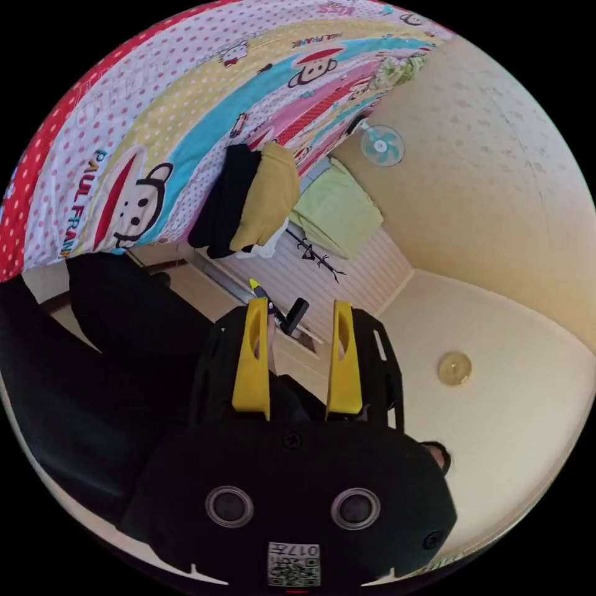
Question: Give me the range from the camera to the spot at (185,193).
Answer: 28.2 cm, roughly.

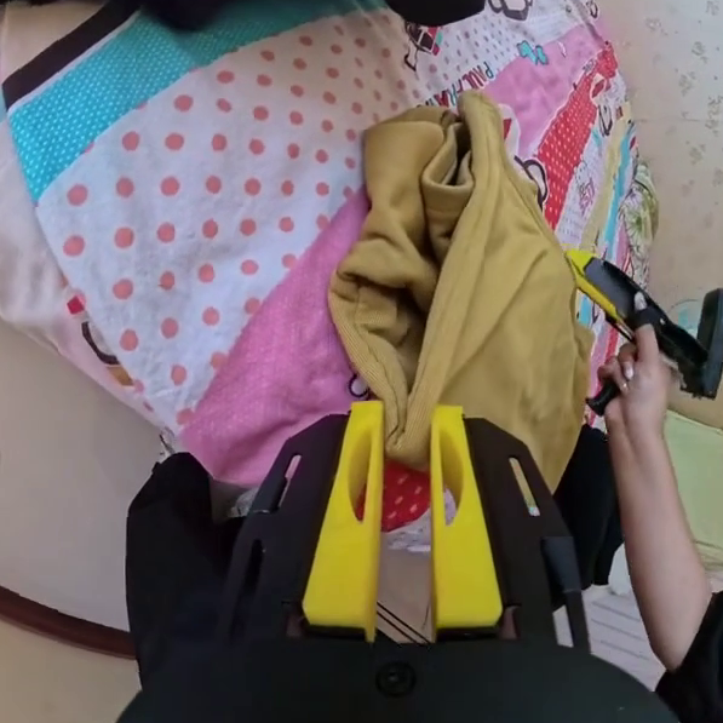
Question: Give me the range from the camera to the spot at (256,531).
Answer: 7.5 cm, roughly.

